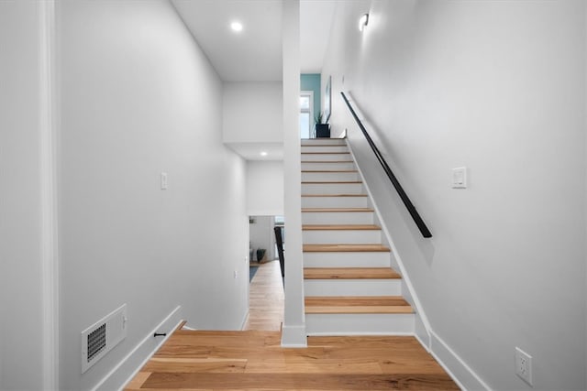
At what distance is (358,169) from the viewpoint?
144 inches

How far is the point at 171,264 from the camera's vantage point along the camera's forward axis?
2.13m

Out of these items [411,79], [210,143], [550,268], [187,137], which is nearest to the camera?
[550,268]

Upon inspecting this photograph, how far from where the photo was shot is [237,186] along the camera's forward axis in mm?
4504

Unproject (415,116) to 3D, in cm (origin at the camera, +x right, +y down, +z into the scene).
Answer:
(83, -54, 192)

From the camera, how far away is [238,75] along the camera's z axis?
11.3 ft

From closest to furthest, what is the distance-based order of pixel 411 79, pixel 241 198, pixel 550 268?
pixel 550 268 < pixel 411 79 < pixel 241 198

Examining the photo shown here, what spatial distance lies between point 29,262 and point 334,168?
10.6 feet

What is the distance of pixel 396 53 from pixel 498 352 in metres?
2.08

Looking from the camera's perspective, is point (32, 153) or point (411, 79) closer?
point (32, 153)

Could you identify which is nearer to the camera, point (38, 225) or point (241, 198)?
point (38, 225)

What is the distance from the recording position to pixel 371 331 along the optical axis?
1.93m

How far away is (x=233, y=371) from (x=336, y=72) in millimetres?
5067

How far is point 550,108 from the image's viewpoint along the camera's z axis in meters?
0.94

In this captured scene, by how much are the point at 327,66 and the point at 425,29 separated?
4.92m

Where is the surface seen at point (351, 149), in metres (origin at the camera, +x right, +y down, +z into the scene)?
(0.84, -0.66, 4.07)

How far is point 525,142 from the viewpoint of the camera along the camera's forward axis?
104 cm

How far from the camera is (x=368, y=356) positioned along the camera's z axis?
5.47 ft

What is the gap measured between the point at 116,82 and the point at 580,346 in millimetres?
2174

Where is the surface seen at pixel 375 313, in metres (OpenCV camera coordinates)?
(0.56, 0.81, 1.94)

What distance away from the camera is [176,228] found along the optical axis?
2.22 m

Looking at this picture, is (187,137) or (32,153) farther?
(187,137)

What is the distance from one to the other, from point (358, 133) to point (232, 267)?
104 inches
